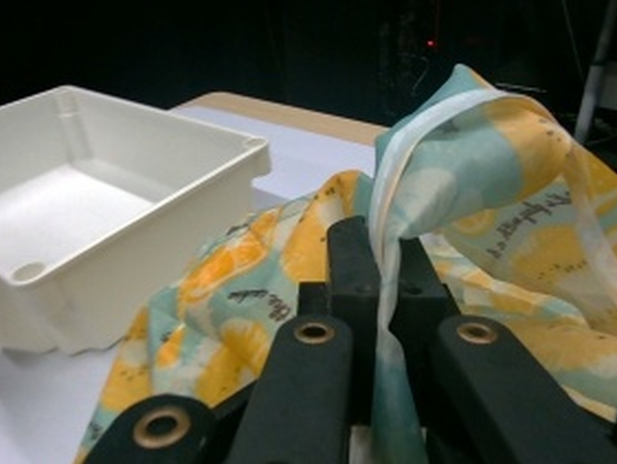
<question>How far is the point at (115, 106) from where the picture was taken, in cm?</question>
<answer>46.3 cm</answer>
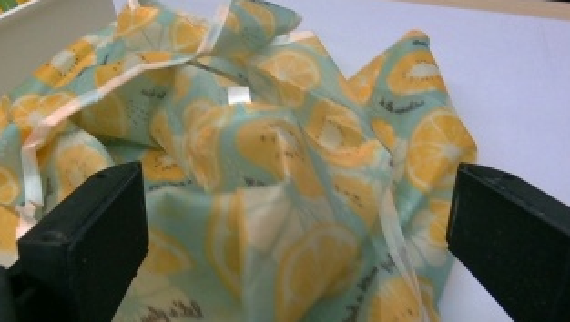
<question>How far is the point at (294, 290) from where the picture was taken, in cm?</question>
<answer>11.2 cm</answer>
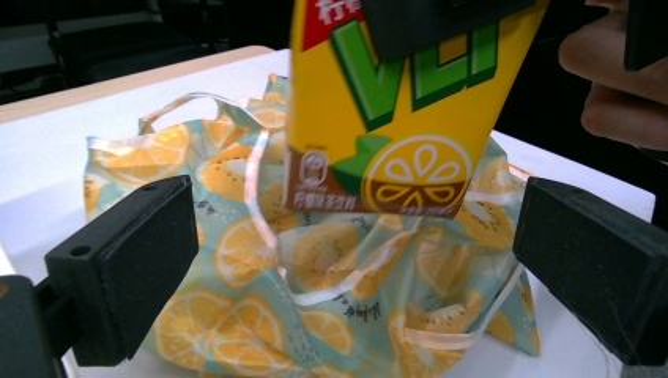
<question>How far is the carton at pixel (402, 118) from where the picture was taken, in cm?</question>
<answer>10.4 cm</answer>
